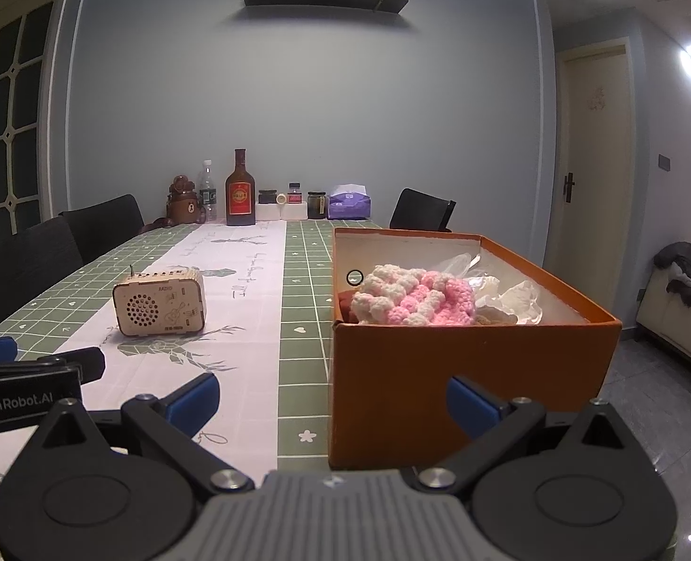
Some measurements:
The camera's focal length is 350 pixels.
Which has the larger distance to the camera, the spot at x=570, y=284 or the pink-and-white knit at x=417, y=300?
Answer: spot at x=570, y=284
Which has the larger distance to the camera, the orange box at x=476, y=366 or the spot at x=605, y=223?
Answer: spot at x=605, y=223
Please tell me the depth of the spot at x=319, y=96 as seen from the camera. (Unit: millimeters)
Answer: 1195
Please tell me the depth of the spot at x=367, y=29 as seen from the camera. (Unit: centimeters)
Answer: 112.6
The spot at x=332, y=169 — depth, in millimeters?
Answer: 1289
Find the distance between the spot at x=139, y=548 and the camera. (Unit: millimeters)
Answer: 33
